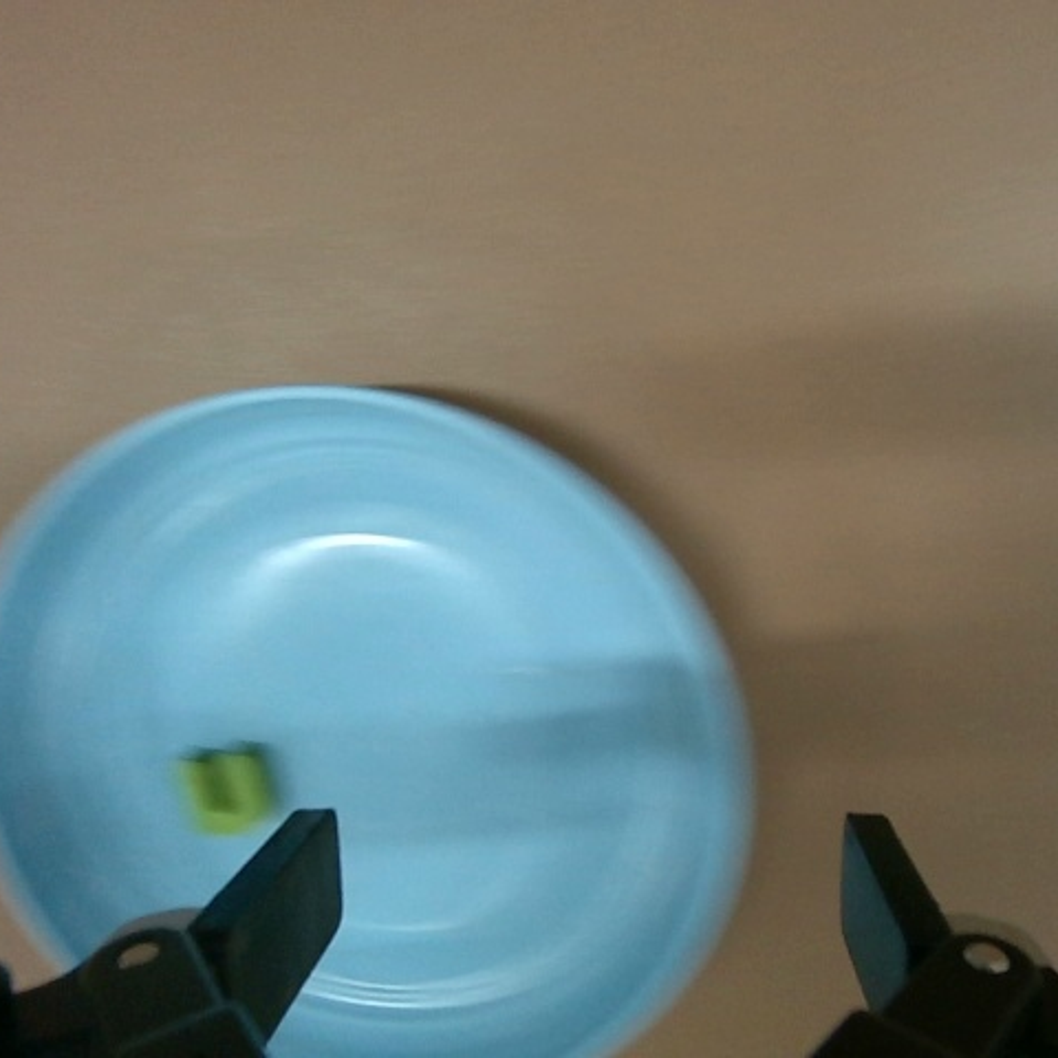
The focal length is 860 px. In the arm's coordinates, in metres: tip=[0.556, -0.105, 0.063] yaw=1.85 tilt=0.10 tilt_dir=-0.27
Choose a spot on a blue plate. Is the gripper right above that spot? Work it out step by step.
Blue plate: pixel (360, 583)
Where the gripper would land: (618, 728)
Gap right in the image ≈ -0.069 m
Gap up in the image ≈ 0.040 m
Image right, in the arm's axes = (cos(yaw), sin(yaw)) = (cos(1.85), sin(1.85)) = (-0.276, 0.961)
Image up, in the arm's axes = (-sin(yaw), cos(yaw)) = (-0.961, -0.276)
Move = gap right × image right + gap up × image up = -0.069 × (-0.276, 0.961) + 0.040 × (-0.961, -0.276) = (-0.019, -0.077) m
Goal = tip + move = (0.556, -0.105) + (-0.019, -0.077) = (0.537, -0.182) m
Length of the move = √((-0.019)² + (-0.077)²) = 0.079 m
Lined up (within 0.02 m)? 0.079 ≥ 0.02, so no
